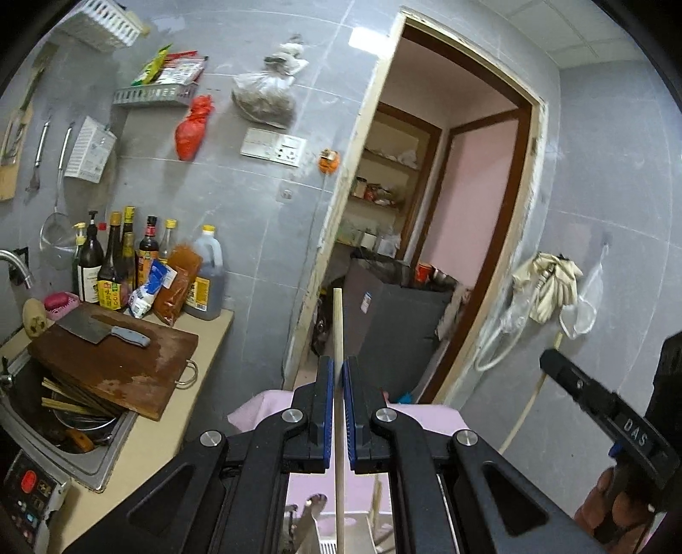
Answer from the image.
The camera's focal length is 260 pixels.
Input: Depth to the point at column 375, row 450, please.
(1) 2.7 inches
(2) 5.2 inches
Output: 1
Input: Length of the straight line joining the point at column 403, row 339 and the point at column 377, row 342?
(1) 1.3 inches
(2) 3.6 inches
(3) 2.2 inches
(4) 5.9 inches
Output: 4
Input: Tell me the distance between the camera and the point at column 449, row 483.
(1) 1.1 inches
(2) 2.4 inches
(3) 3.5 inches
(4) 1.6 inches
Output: 2
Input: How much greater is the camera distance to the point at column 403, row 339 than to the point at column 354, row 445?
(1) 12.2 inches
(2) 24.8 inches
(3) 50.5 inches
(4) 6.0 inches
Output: 3
